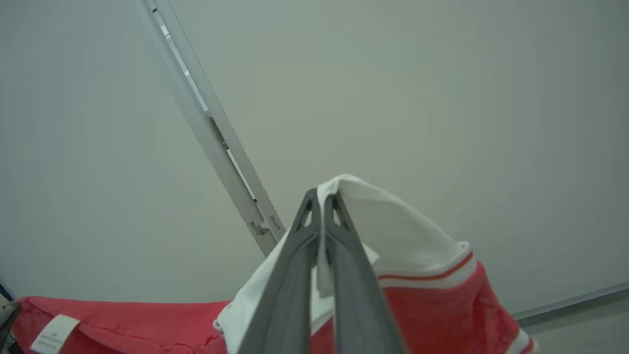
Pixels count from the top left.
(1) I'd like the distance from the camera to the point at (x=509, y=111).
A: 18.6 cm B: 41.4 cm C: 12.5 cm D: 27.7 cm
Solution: B: 41.4 cm
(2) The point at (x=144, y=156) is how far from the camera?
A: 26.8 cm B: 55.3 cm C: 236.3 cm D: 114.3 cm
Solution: B: 55.3 cm
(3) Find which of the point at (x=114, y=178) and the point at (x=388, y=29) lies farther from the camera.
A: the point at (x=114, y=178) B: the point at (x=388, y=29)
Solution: A: the point at (x=114, y=178)
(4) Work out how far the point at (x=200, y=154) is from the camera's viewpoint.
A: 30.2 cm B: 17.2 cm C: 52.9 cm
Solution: C: 52.9 cm
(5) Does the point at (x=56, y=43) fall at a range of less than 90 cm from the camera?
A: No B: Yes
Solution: B: Yes
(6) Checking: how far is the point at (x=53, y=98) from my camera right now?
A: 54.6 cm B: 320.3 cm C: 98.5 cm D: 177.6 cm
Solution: A: 54.6 cm
